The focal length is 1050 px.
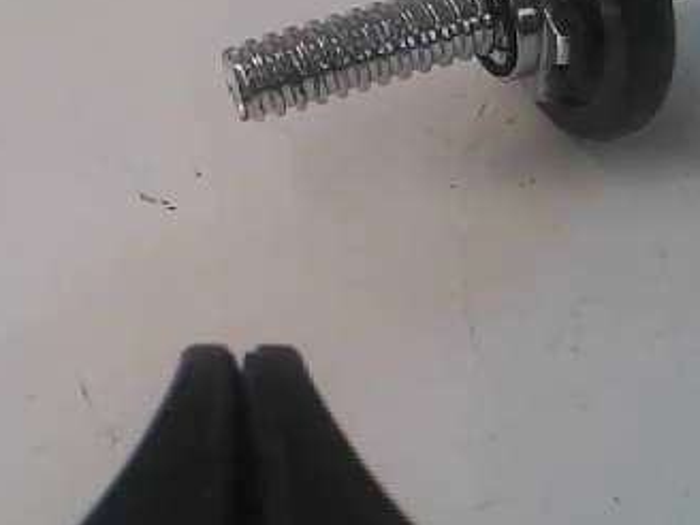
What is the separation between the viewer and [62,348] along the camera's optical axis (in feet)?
0.894

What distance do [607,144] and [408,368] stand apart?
0.334 feet

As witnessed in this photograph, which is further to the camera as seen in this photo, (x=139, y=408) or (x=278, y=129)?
(x=278, y=129)

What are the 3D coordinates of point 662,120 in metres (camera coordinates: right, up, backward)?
(0.093, 0.043, -0.328)

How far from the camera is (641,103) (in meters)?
0.268

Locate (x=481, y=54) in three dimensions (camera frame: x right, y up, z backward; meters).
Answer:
(0.037, 0.060, -0.302)

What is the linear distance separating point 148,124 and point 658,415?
0.173 metres

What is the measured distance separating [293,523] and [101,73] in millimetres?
295

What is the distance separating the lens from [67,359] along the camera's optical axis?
270 millimetres

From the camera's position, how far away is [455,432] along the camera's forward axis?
255 millimetres

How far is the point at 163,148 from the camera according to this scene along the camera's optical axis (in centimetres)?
32.5

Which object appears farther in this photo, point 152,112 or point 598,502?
point 152,112

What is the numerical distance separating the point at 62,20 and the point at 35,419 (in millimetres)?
178

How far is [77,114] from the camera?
0.338 m

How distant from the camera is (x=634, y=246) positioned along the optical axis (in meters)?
0.294

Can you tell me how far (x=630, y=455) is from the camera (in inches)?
9.89

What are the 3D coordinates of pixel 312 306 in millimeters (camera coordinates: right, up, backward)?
(-10, -11, -281)

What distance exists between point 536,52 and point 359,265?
0.248 ft

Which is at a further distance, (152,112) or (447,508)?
(152,112)

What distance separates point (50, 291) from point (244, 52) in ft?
0.279

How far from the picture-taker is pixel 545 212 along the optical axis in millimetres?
303
